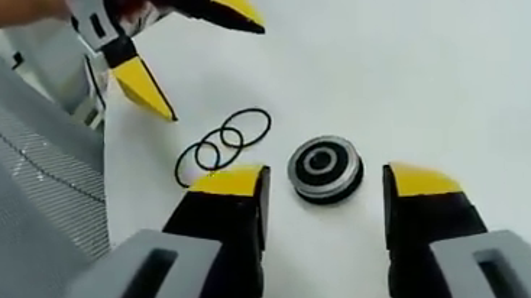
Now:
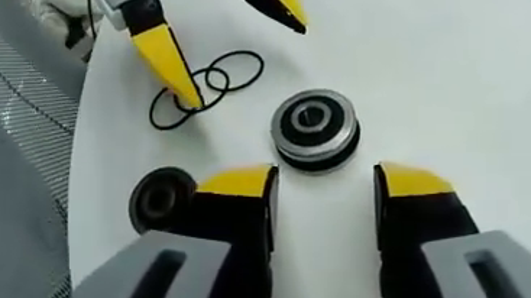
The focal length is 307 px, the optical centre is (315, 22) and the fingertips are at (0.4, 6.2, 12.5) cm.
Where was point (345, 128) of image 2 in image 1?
[349, 166]
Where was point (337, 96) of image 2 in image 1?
[341, 140]
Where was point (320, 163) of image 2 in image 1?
[330, 198]
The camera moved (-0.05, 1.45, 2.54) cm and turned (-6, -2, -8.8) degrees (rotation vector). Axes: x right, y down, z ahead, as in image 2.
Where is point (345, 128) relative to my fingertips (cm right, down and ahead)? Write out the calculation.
Same point in image 1: (349, 166)
Lens distortion: too large to triangulate
Depth by eye ≈ 13.3 cm
Right of the camera ≈ 1.3 cm
Down from the camera ≈ 4.8 cm
Offset = (right, down, depth) - fingertips = (1.3, 4.8, 13.3) - (0.4, 6.2, 12.5) = (0.9, -1.4, 0.8) cm
Between the fingers? maybe
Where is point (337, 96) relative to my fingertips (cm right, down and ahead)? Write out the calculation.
Same point in image 1: (341, 140)
Lens distortion: too large to triangulate
Depth by eye ≈ 14.9 cm
Right of the camera = (x - centre x) · depth / focal length = (337 - 315) · 14.9 / 307 = 1.1 cm
Down from the camera = (y - centre y) · depth / focal length = (96 - 22) · 14.9 / 307 = 3.6 cm
Offset = (right, down, depth) - fingertips = (1.1, 3.6, 14.9) - (0.4, 6.2, 12.5) = (0.7, -2.6, 2.4) cm
Between the fingers? no
